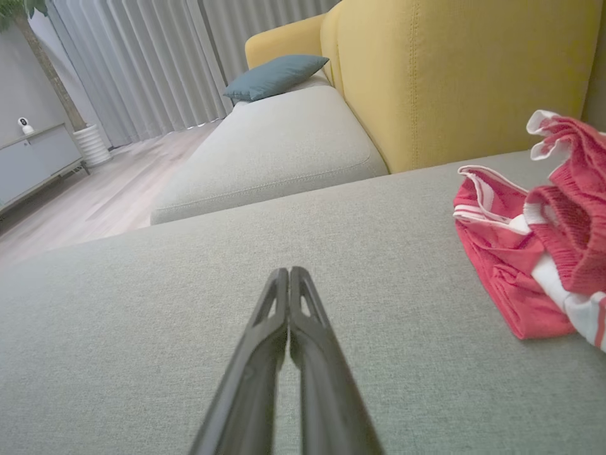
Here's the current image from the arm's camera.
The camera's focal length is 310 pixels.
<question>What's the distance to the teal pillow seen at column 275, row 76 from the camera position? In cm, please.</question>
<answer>164.0 cm or so.</answer>
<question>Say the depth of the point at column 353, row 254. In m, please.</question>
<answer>I'd say 0.306 m.</answer>
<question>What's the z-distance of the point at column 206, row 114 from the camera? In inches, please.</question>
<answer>145.9 in or so.</answer>
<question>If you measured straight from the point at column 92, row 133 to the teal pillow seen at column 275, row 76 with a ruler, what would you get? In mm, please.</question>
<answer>approx 2463 mm</answer>
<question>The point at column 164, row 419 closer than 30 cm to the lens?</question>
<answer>Yes</answer>
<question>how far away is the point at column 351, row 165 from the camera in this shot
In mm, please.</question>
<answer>Around 663 mm.</answer>
